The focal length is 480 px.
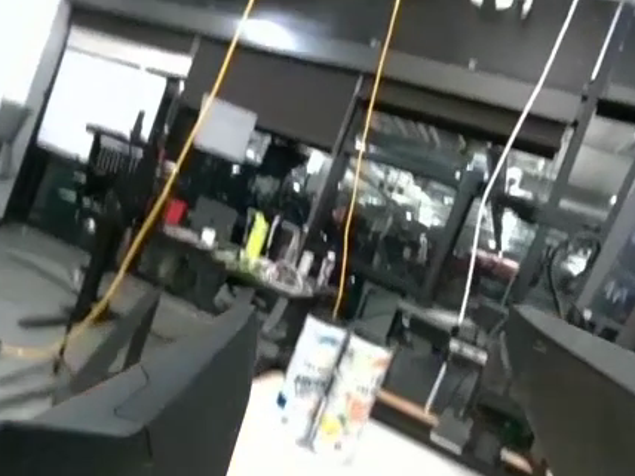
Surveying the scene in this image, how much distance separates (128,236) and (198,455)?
110.85 inches

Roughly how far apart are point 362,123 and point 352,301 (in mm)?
1363

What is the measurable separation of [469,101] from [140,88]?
8.551ft

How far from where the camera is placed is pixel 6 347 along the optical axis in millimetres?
2433

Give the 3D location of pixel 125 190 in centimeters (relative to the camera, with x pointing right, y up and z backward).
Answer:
(-101.0, 25.0, -256.8)

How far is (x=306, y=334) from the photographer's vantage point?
0.61 m

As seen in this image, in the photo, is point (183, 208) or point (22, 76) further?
point (22, 76)

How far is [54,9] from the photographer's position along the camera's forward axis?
4.23m

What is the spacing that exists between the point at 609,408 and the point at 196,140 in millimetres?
3661

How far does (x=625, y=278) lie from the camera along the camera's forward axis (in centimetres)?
108.0

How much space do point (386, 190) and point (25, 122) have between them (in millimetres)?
3137

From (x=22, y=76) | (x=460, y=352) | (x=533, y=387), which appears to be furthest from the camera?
(x=22, y=76)

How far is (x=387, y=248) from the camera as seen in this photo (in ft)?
12.15

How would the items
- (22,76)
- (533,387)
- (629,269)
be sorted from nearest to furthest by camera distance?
(533,387) → (629,269) → (22,76)

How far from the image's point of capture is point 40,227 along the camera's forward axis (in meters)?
4.29

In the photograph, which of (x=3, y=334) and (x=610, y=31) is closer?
(x=3, y=334)

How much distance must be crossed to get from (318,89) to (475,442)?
3.24 m

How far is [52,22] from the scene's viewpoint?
4.24 m

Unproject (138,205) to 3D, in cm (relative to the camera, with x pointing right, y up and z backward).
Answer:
(-94.1, 17.2, -257.0)

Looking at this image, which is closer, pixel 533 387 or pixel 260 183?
pixel 533 387

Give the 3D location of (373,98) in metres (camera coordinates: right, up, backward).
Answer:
(0.409, 1.017, -3.499)

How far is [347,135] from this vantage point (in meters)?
3.62

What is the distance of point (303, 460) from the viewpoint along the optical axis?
0.57 m
